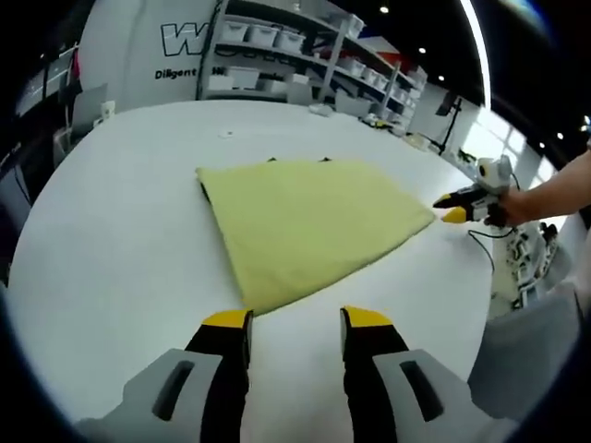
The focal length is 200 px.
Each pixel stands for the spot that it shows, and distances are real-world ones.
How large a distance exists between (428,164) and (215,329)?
3.372 ft

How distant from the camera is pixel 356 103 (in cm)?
143.5

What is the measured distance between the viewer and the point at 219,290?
13.9 cm

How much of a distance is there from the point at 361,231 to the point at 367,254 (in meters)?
0.04

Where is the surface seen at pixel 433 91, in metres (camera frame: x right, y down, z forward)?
(3.661, -3.524, 3.506)

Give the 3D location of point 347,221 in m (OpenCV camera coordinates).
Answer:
(0.062, 0.001, 0.245)

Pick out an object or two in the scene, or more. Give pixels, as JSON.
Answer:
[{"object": "white table", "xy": [111, 250]}]

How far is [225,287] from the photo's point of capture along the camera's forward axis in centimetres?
14.3

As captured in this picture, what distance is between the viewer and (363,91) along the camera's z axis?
10.459 feet

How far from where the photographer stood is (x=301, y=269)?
0.17 m

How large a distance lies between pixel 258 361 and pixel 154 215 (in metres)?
0.18

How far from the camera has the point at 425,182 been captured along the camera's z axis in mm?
517

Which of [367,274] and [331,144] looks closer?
[367,274]

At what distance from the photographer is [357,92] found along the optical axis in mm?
3178

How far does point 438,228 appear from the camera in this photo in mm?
310

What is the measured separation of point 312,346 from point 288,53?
95.53 inches

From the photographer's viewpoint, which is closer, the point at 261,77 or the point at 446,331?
the point at 446,331

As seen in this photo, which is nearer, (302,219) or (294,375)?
(294,375)
